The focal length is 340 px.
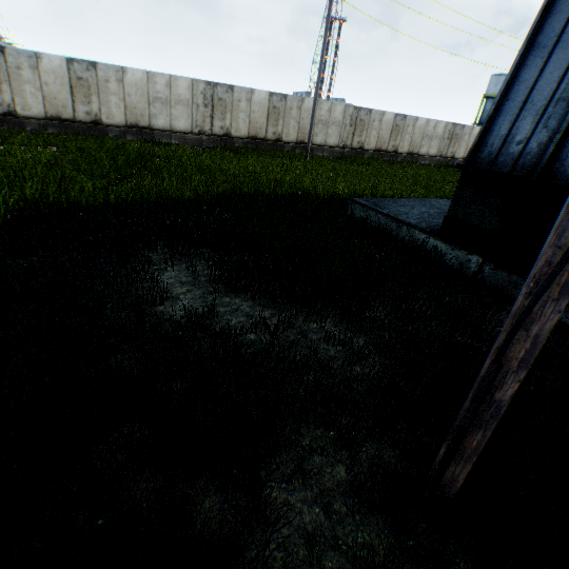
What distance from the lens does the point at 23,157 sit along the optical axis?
1062cm

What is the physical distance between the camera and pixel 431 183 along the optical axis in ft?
57.0

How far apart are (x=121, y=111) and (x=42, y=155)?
881cm

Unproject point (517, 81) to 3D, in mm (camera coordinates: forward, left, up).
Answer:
(6569, -4553, 3973)

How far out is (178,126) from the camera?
1953 cm

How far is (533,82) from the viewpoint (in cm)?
635

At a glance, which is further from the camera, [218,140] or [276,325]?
[218,140]

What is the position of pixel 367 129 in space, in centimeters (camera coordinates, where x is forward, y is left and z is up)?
(2567, -634, 1198)

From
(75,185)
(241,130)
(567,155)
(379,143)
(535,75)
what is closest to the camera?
(567,155)

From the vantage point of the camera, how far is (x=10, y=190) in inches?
290

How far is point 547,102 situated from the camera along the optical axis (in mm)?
6140

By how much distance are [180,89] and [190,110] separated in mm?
1160

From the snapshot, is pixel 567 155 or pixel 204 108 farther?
pixel 204 108

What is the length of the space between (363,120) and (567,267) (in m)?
26.8

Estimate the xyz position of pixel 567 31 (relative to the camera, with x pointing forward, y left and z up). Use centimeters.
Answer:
(597, -502, 452)

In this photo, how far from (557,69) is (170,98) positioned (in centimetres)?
1826

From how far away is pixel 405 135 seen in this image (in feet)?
90.7

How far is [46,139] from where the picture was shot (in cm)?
1452

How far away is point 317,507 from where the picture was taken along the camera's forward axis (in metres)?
2.53

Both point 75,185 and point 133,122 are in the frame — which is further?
point 133,122

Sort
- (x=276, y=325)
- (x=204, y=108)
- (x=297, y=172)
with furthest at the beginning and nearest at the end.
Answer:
1. (x=204, y=108)
2. (x=297, y=172)
3. (x=276, y=325)

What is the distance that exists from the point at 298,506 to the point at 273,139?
23.1 meters

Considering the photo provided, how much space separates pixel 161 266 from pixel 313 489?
4.45 metres
